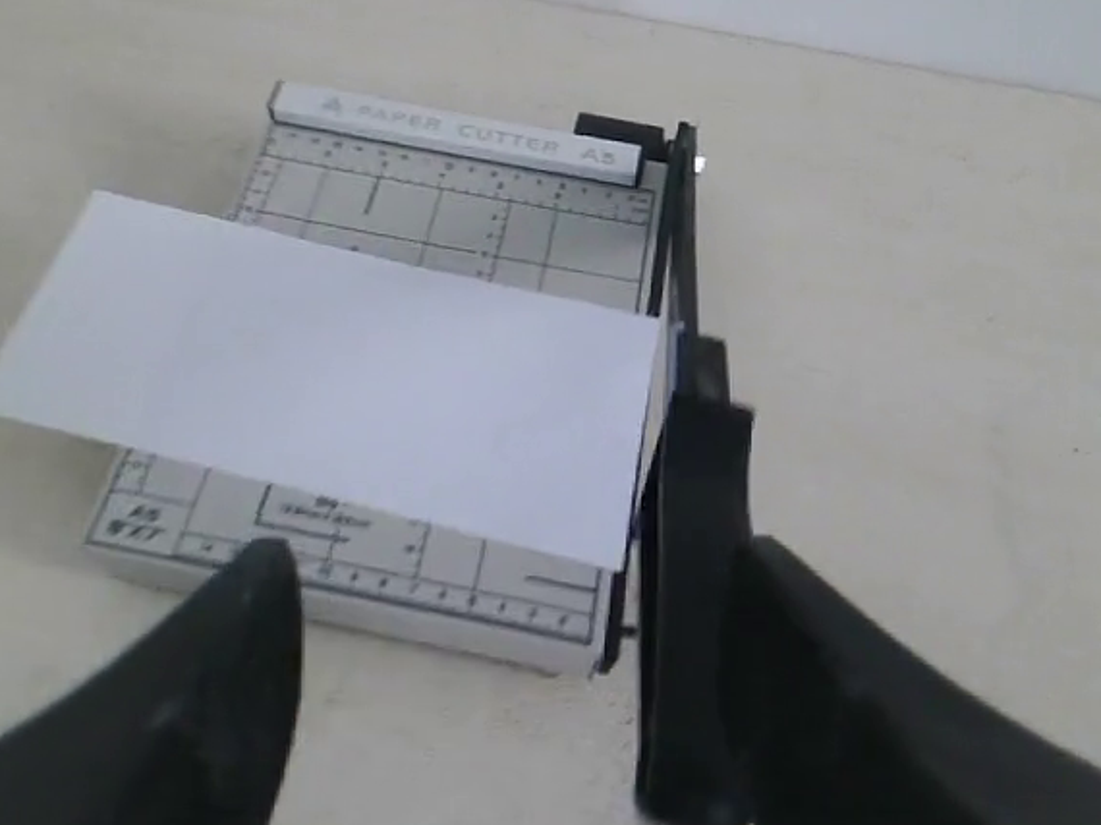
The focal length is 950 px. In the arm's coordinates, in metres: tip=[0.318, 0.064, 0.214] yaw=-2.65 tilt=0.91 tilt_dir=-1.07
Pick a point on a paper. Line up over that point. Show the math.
Paper: pixel (329, 371)
Spot straight below the gripper: (502, 814)
Error right in the image ≈ -0.069 m
Error up in the image ≈ 0.145 m
Image right, in the arm's axes = (cos(yaw), sin(yaw)) = (cos(-2.65), sin(-2.65)) = (-0.882, -0.472)
Image up, in the arm's axes = (-sin(yaw), cos(yaw)) = (0.472, -0.882)
Move = error right * image right + error up * image up = -0.069 * (-0.882, -0.472) + 0.145 * (0.472, -0.882) = (0.129, -0.095) m
Target = tip + move = (0.318, 0.064) + (0.129, -0.095) = (0.447, -0.031) m
Distance to move = sqrt(0.129^2 + (-0.095)^2) = 0.160 m
Lined up before moving (within 0.02 m)? 0.160 >= 0.02, so no
